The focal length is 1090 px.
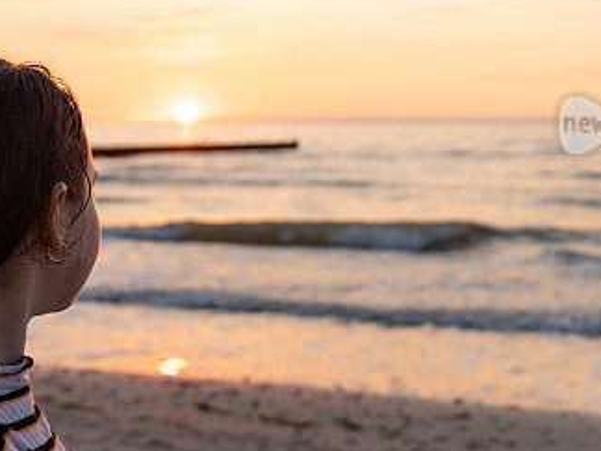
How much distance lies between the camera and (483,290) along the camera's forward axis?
18.0 m

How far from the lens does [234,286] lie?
17.3 metres

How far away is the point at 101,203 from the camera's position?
39789mm

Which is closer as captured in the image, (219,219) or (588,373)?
(588,373)

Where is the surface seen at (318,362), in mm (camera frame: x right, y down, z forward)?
(179, 1464, 11941)

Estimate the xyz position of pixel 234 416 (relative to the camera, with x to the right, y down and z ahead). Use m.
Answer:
(-0.55, 1.57, 9.16)

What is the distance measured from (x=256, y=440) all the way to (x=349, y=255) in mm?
14216

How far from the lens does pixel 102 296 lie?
53.3 ft

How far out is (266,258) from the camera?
21653mm

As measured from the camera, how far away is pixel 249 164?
209 feet

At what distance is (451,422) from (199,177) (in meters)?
44.4

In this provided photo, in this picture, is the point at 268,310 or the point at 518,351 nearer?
the point at 518,351

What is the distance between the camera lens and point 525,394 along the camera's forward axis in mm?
10634

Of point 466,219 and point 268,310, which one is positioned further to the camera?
point 466,219

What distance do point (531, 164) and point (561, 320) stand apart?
42797 millimetres

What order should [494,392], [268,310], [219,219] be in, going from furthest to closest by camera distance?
[219,219] > [268,310] > [494,392]

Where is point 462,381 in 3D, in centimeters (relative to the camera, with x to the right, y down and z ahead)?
(160, 153, 1113)

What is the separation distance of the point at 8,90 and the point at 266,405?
27.6 feet

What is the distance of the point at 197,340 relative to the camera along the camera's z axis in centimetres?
1308

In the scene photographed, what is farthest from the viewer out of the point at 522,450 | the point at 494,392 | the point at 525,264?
the point at 525,264

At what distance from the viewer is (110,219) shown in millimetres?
32472

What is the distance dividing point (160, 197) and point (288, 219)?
11.5 m

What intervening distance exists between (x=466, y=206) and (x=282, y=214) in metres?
6.51
